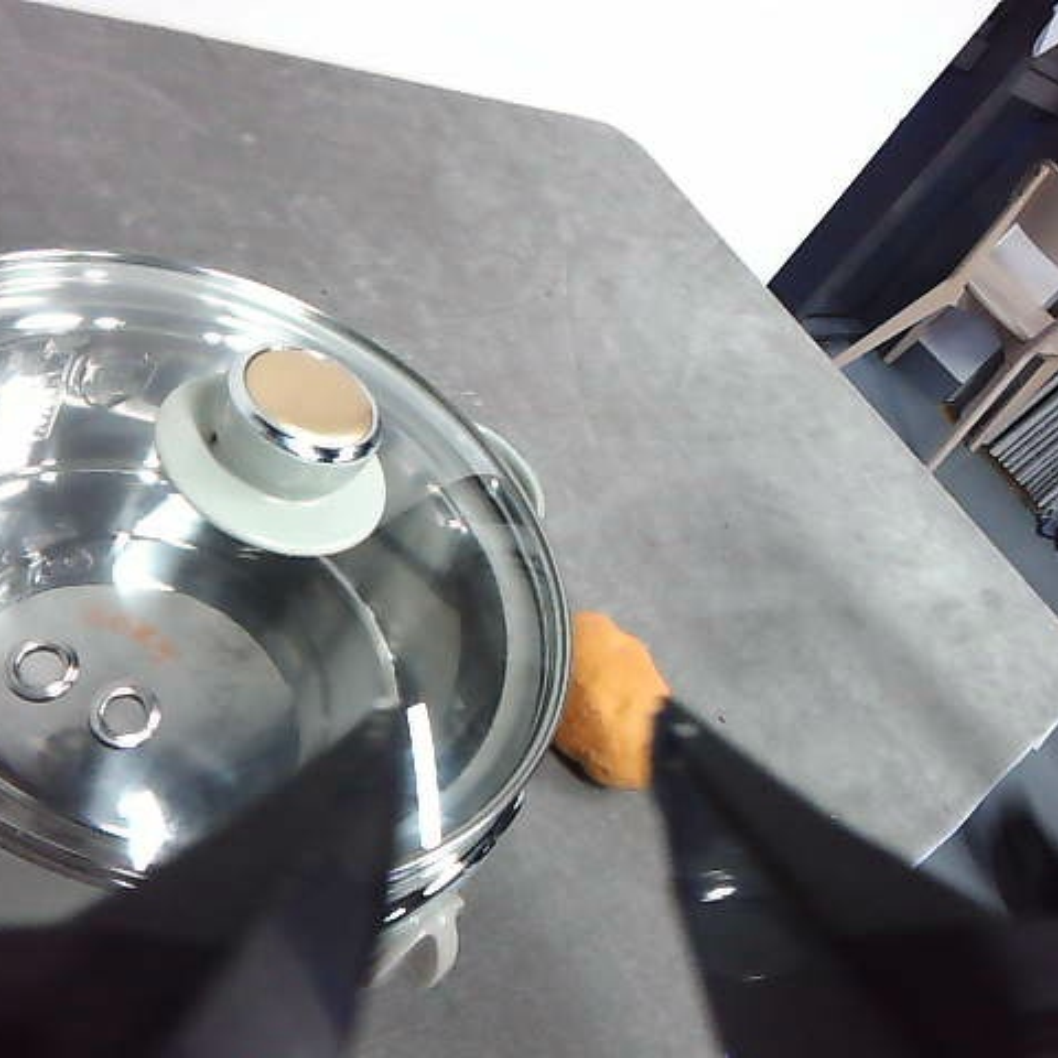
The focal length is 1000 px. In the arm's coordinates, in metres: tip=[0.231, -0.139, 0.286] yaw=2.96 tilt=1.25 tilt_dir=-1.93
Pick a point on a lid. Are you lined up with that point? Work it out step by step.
Lid: pixel (159, 552)
Going straight down, the gripper lands: below the image
Gap right in the image ≈ -0.054 m
Gap up in the image ≈ 0.214 m
Image right, in the arm's axes = (cos(yaw), sin(yaw)) = (cos(2.96), sin(2.96)) = (-0.984, 0.181)
Image up, in the arm's axes = (-sin(yaw), cos(yaw)) = (-0.181, -0.984)
Move = gap right × image right + gap up × image up = -0.054 × (-0.984, 0.181) + 0.214 × (-0.181, -0.984) = (0.014, -0.220) m
New position = tip + move = (0.231, -0.139) + (0.014, -0.220) = (0.245, -0.359) m
Length of the move = √(0.014² + (-0.220)²) = 0.220 m
Lined up (within 0.02 m)? 0.220 ≥ 0.02, so no
